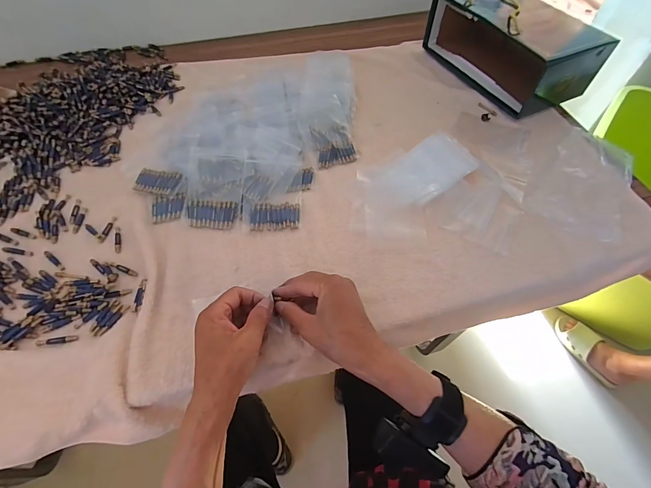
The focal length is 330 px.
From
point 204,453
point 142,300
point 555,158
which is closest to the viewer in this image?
point 204,453

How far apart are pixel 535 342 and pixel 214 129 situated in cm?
127.6

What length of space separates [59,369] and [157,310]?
103 mm

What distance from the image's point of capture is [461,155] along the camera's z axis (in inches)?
19.09

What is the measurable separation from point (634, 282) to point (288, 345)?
1080 mm

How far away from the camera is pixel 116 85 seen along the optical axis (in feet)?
1.943

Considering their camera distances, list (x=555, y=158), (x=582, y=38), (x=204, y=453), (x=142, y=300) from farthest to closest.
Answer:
(x=582, y=38)
(x=555, y=158)
(x=142, y=300)
(x=204, y=453)

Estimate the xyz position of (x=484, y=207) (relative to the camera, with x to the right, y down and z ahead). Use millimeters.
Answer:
(218, -51, 445)

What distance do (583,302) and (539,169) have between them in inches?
37.88

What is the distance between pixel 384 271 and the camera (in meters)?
0.417

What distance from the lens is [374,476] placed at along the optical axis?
497 millimetres

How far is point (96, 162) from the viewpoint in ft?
1.723

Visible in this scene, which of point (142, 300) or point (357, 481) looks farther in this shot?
point (357, 481)

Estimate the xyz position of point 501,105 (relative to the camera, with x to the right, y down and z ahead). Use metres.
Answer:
(0.315, -0.248, 0.572)

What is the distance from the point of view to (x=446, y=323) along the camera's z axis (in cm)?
41.7

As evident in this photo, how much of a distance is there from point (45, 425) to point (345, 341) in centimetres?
29.5

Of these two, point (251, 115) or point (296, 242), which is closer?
point (296, 242)

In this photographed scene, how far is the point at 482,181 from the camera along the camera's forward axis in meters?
0.460

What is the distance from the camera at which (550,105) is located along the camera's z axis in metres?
0.580

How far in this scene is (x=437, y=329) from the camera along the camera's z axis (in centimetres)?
41.7

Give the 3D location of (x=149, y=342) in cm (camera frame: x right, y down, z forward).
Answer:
(-18.9, 10.5, 37.6)

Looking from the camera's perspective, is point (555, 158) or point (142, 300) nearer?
point (142, 300)

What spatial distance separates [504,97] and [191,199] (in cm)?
55.3
